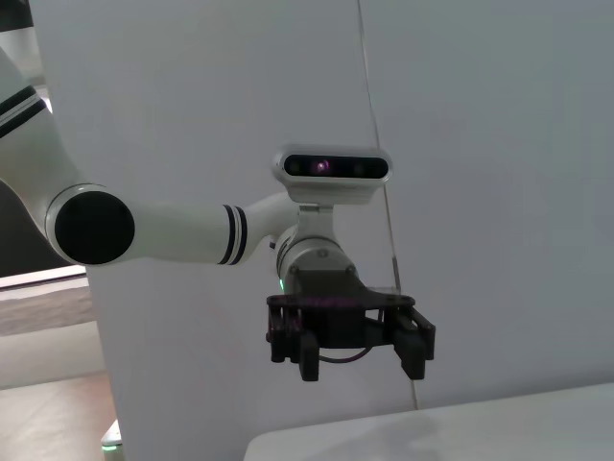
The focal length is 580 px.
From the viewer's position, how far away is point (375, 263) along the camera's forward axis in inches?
29.69

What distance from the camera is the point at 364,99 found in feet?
2.397

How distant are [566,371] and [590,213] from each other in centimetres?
20.9

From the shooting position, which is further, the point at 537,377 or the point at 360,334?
the point at 537,377

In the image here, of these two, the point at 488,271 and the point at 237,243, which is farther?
the point at 488,271

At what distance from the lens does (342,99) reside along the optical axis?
730 millimetres

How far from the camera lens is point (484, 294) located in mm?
760

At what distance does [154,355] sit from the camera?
762mm

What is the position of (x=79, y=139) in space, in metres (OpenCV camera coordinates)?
(-0.292, -0.115, 0.731)

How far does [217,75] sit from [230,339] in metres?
0.337

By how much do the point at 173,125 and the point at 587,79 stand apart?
517mm

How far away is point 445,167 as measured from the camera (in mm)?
741

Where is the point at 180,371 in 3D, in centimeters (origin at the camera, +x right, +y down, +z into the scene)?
(-17.4, 18.3, 76.6)

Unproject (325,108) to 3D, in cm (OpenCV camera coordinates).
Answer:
(1.5, -15.6, 73.1)

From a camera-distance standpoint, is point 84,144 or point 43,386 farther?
point 43,386

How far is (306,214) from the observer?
1.645 ft

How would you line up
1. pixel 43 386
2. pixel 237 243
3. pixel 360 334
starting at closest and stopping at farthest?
pixel 360 334, pixel 237 243, pixel 43 386

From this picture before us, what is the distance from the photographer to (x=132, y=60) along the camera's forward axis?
2.367 feet

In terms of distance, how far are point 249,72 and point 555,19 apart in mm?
379

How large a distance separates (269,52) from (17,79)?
34.3 centimetres

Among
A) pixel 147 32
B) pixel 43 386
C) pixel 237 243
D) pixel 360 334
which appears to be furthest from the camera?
pixel 43 386

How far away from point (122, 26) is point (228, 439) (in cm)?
54.5

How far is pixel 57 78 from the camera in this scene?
72.2cm
